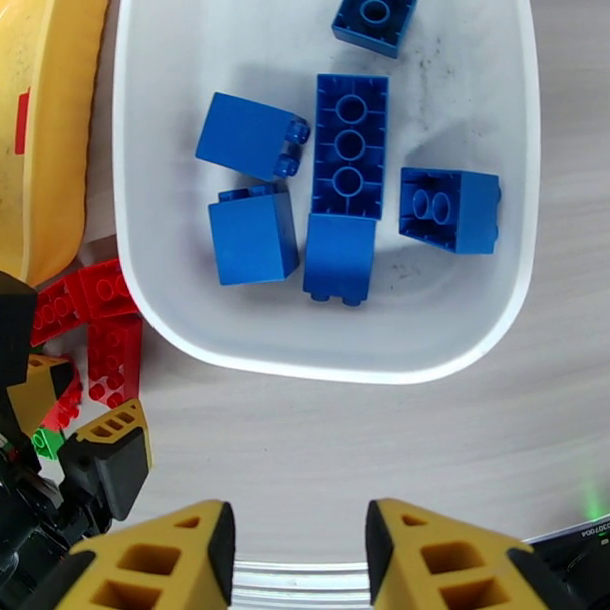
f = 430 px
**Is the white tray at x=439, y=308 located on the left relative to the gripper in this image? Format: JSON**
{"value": false}

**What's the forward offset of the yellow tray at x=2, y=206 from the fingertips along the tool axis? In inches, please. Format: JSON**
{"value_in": 7.8}

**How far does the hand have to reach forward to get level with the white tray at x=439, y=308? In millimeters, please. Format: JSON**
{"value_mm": 105}

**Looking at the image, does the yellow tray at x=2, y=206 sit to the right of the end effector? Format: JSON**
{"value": false}

